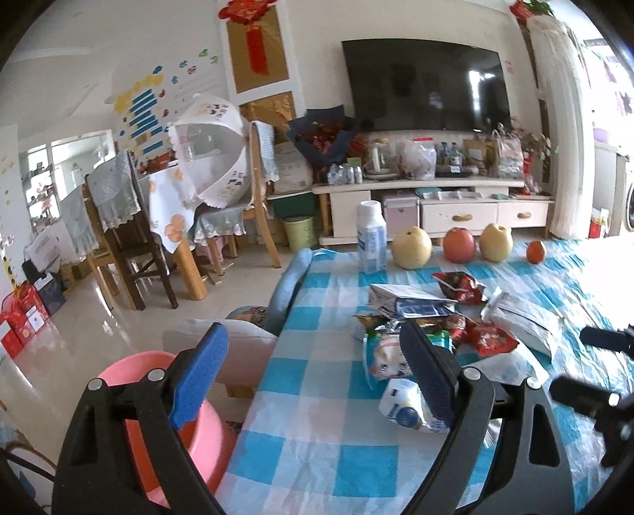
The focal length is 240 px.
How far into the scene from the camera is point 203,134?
54.91 inches

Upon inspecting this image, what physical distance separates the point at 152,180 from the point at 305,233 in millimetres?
1015

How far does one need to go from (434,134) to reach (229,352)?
1.737 meters

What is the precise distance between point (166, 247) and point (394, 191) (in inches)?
53.83

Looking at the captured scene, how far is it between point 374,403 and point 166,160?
5.702 feet

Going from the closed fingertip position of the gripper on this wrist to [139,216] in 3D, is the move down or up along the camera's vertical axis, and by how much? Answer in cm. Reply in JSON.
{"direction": "up", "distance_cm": 24.8}

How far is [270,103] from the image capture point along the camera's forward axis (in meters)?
1.476

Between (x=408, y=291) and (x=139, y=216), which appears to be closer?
(x=408, y=291)

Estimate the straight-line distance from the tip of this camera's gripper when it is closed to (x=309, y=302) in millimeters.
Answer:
289

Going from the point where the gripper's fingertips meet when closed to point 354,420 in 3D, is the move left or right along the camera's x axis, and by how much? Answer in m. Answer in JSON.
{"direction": "right", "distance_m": 0.043}

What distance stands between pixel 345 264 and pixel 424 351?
17.25 inches

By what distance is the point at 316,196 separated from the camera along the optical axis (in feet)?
5.015

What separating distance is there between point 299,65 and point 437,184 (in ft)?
4.085

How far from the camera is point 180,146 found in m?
0.974

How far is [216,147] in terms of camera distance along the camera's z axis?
1380 mm

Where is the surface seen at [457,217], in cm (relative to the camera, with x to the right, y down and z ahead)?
(90.7, -25.8, 132.5)

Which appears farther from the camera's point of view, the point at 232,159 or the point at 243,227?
the point at 243,227

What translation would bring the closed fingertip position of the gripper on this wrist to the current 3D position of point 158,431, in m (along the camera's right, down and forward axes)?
(-0.041, 0.011, -0.088)

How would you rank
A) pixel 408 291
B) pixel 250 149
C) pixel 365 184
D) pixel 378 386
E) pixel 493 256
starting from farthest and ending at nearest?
pixel 365 184
pixel 250 149
pixel 493 256
pixel 408 291
pixel 378 386

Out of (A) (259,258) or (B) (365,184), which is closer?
(B) (365,184)

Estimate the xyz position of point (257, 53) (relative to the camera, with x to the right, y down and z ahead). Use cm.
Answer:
(-41.4, -152.2, 128.6)

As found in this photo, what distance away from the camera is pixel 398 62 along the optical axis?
45.81 inches

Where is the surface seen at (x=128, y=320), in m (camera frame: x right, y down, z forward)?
(-1.243, 0.414, 1.247)

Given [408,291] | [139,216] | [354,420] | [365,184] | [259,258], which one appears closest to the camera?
[354,420]

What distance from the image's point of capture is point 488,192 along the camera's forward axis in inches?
49.95

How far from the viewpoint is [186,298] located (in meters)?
1.396

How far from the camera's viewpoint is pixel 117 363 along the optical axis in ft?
0.767
